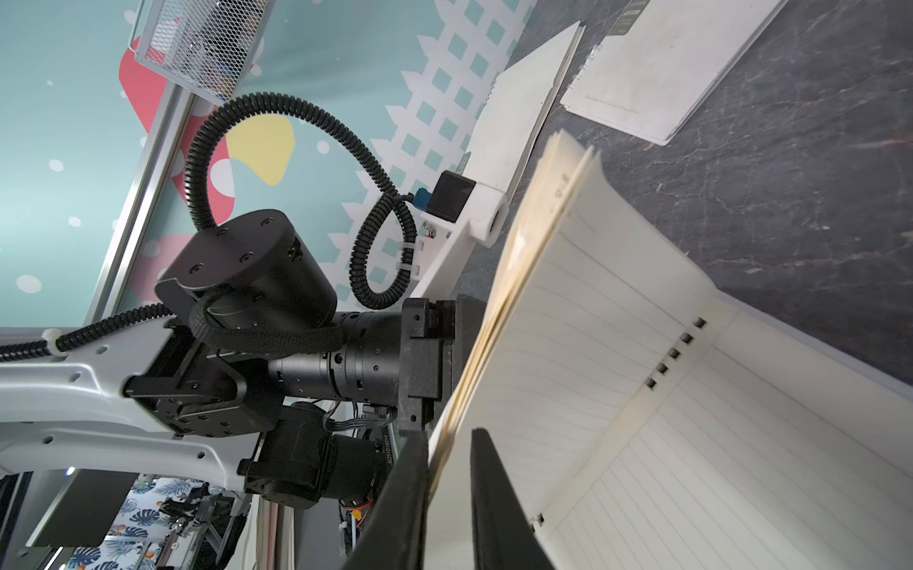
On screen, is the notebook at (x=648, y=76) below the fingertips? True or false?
False.

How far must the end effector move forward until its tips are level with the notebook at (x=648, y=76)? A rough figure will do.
9 in from the fingertips.

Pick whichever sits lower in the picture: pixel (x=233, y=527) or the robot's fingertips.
Pixel (x=233, y=527) is lower in the picture.

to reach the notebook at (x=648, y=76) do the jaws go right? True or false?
true

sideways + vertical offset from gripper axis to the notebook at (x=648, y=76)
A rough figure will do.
Go 6 in right and 4 in up.

